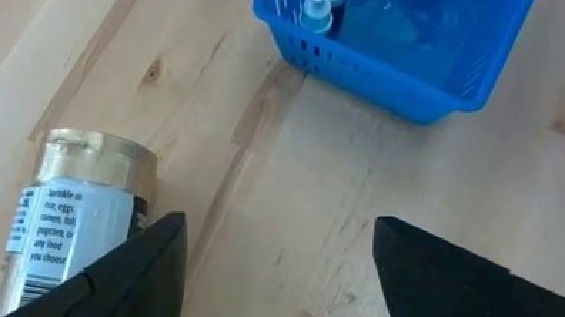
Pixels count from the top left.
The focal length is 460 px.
If you kept only the pixel columns with index above width / 2, would the part of the gold-lidded tin at (84, 203) still be visible?
no
Left or right: which direction should I push the gold-lidded tin at (84, 203) to widen its gap from the photo's centre line?
left
